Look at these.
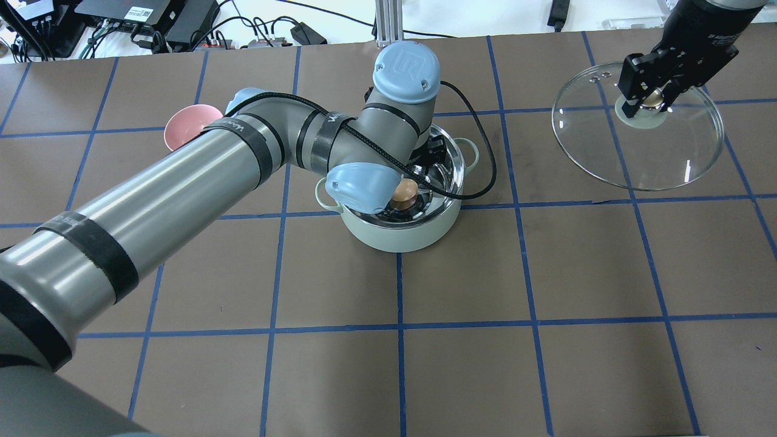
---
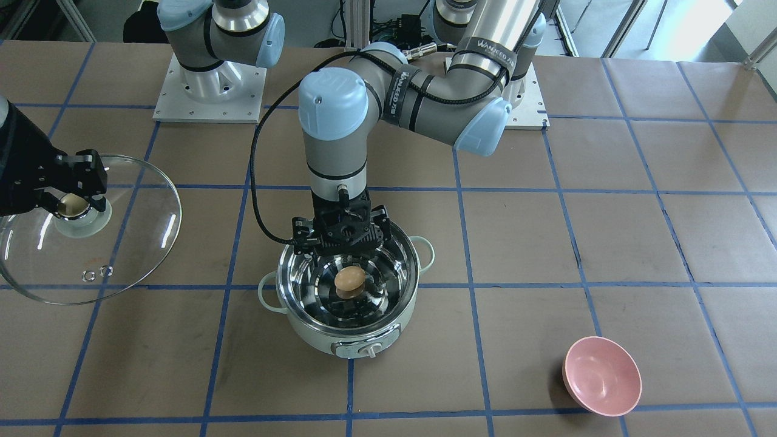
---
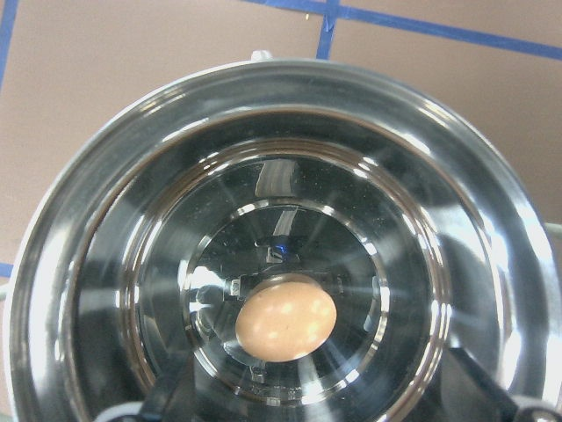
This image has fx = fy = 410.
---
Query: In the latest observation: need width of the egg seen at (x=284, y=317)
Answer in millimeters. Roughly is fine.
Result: 61
